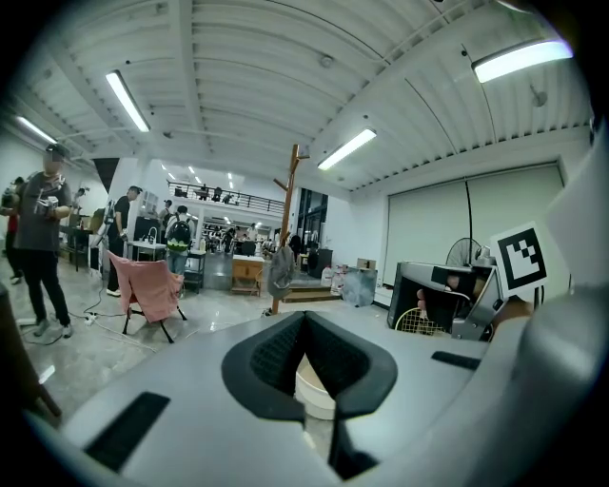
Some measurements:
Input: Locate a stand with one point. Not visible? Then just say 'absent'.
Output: (284,219)
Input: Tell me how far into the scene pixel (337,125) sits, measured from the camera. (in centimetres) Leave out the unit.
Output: 190
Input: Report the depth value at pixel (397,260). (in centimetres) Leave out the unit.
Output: 318
